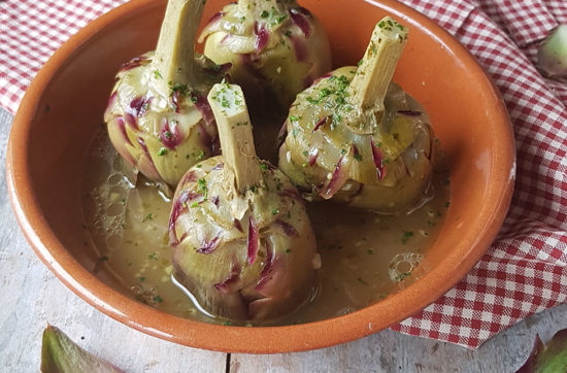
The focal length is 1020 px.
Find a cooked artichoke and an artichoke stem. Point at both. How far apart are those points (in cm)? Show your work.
Cooked artichoke: at (241, 226), depth ~ 46.5 cm
Artichoke stem: at (375, 74), depth ~ 47.8 cm
Gap across the image ~ 9.4 cm
Depth gap = 47.8 - 46.5 = 1.3 cm
Straight-line distance = sqrt(gap across the image**2 + depth gap**2) = sqrt(9.4**2 + 1.3**2) = 9.5 cm
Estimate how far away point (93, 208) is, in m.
0.540
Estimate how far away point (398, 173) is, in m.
0.500
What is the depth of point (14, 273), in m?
0.580
